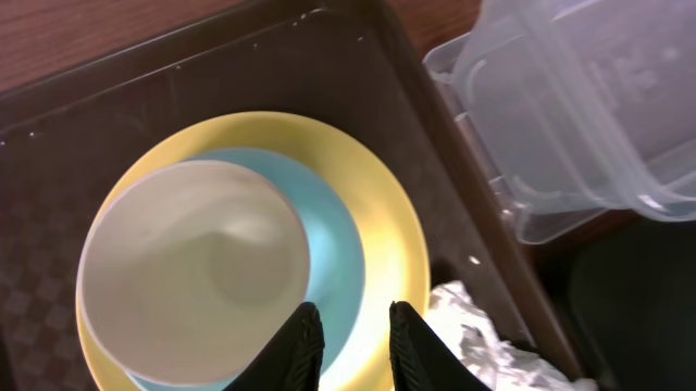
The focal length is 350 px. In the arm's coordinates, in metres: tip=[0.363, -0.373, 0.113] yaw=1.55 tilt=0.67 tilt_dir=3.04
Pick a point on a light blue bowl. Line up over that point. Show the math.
Light blue bowl: at (337, 266)
Where the gripper would land: (338, 301)
Error right in the image ≈ -0.001 m
Error up in the image ≈ 0.016 m
Image right, in the arm's axes = (cos(yaw), sin(yaw)) = (cos(1.55), sin(1.55)) = (0.021, 1.000)
Image up, in the arm's axes = (-sin(yaw), cos(yaw)) = (-1.000, 0.021)
Move = error right * image right + error up * image up = -0.001 * (0.021, 1.000) + 0.016 * (-1.000, 0.021) = (-0.016, -0.001) m
New position = tip + move = (0.363, -0.373) + (-0.016, -0.001) = (0.347, -0.374) m
Distance to move = sqrt((-0.016)^2 + (-0.001)^2) = 0.016 m
Lined up to begin with (within 0.02 m)? 0.016 < 0.02, so yes
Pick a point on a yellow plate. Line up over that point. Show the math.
Yellow plate: at (300, 137)
Where the gripper would land: (338, 301)
Error right in the image ≈ -0.023 m
Error up in the image ≈ 0.090 m
Image right, in the arm's axes = (cos(yaw), sin(yaw)) = (cos(1.55), sin(1.55)) = (0.021, 1.000)
Image up, in the arm's axes = (-sin(yaw), cos(yaw)) = (-1.000, 0.021)
Move = error right * image right + error up * image up = -0.023 * (0.021, 1.000) + 0.090 * (-1.000, 0.021) = (-0.090, -0.021) m
New position = tip + move = (0.363, -0.373) + (-0.090, -0.021) = (0.273, -0.394) m
Distance to move = sqrt((-0.090)^2 + (-0.021)^2) = 0.092 m
Lined up to begin with (within 0.02 m)? 0.092 >= 0.02, so no
